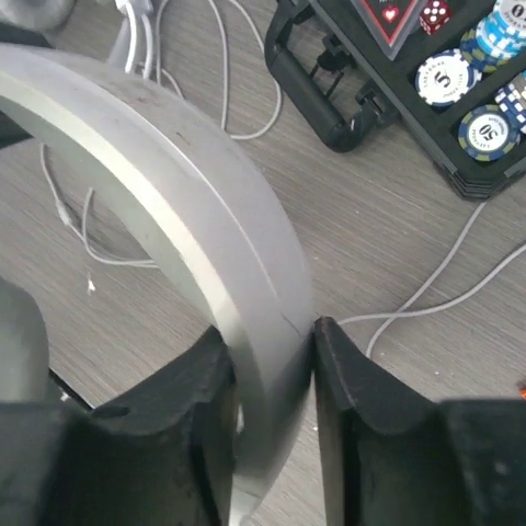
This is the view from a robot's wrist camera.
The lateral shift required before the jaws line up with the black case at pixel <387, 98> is 8.0 cm right.
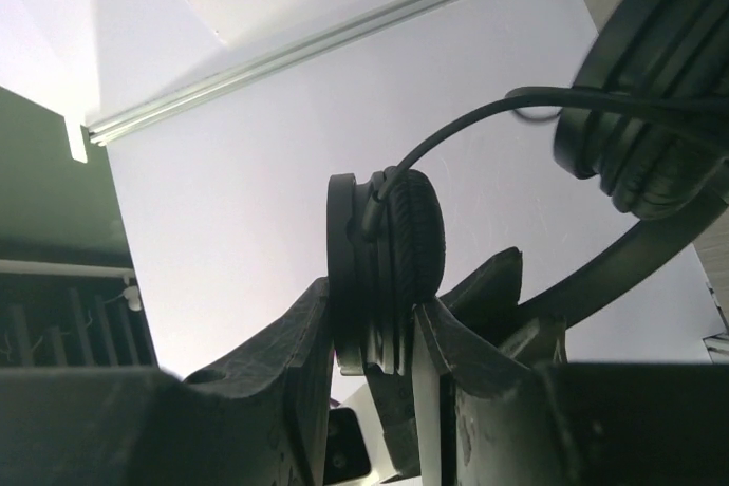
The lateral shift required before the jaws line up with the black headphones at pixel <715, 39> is 11.5 cm right.
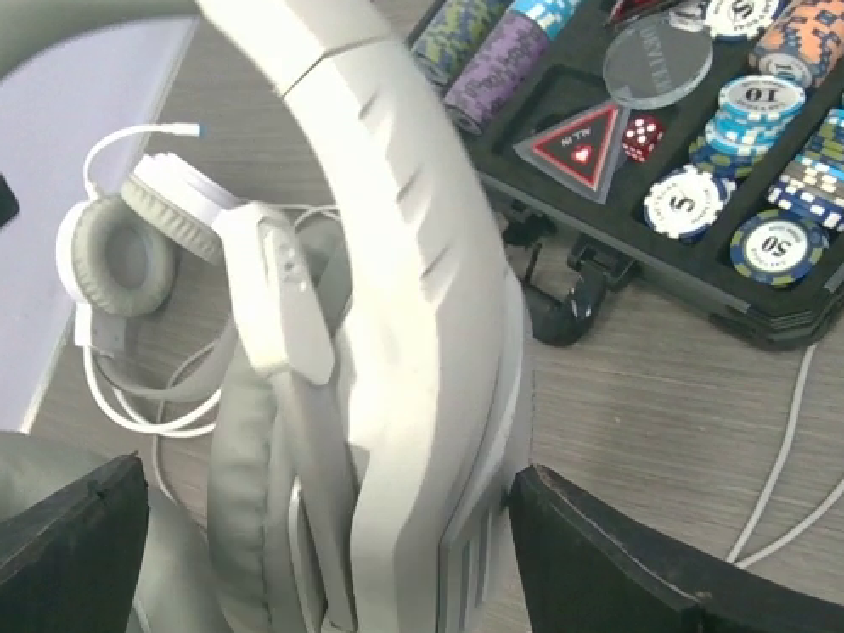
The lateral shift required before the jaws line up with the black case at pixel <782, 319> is 21.2 cm right.
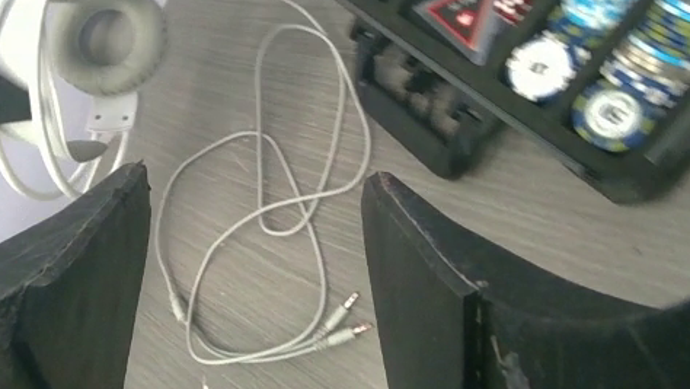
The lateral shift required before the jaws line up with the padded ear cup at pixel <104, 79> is 10.5 cm left.
